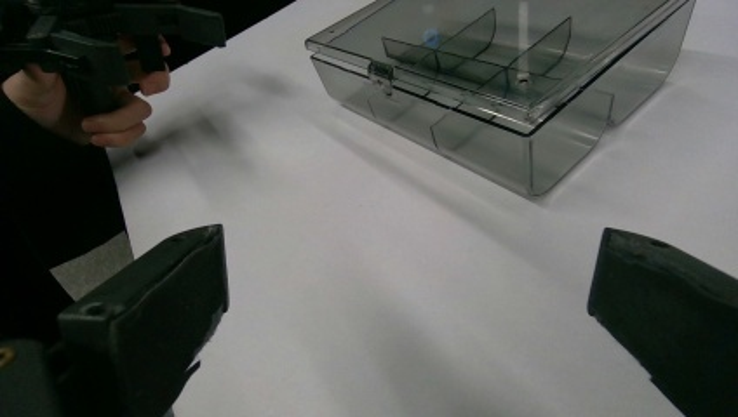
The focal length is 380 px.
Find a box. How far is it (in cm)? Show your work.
Pixel: (500, 80)
Edge pixels: (333, 98), (646, 98)
Span in the image = 646 − 333 = 313 px
Physical span ≈ 19.4 cm
Depth = focal length × physical span ÷ span in the image = 380 × 19.4 ÷ 313 = 23.6 cm
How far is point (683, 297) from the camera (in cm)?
6.3
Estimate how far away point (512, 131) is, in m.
0.15
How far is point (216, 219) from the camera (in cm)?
25.4
